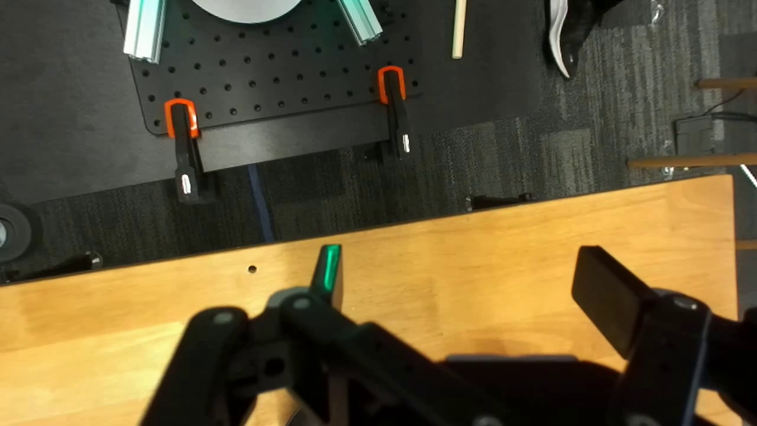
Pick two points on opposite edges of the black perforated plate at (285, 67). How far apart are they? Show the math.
Physical size ≈ 30.3 cm
Edges: (133, 72), (413, 30)
Size in pixels = √((413 - 133)² + (72 - 30)²) = 283 px
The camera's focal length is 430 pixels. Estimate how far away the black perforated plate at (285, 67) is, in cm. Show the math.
Distance = focal length · physical size / size in pixels = 430 · 30.3 / 283 = 46.0 cm
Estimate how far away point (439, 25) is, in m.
0.501
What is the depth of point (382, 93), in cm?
48.9
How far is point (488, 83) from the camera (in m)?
0.518
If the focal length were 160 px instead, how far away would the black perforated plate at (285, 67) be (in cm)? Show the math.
Distance = focal length · physical size / size in pixels = 160 · 30.3 / 283 = 17.1 cm
